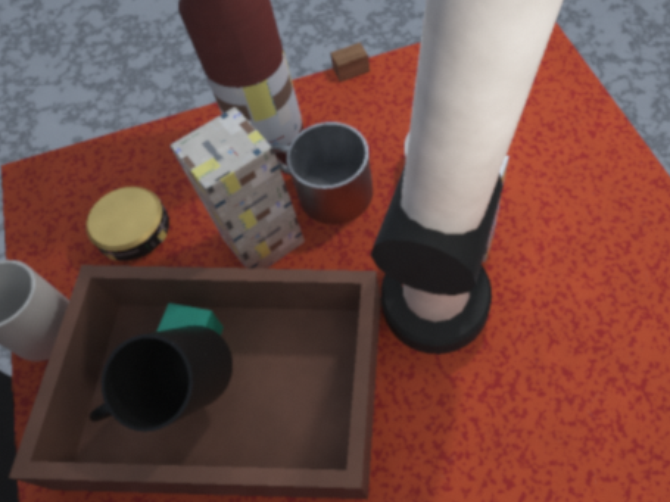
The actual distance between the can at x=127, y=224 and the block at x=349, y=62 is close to 344 mm.
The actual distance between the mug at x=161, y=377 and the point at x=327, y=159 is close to 313 mm.
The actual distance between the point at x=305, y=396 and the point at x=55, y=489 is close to 243 mm.
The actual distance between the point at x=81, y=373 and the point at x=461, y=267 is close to 404 mm.
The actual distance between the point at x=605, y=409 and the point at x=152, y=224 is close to 527 mm.
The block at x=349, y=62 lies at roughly 833 mm from the camera.
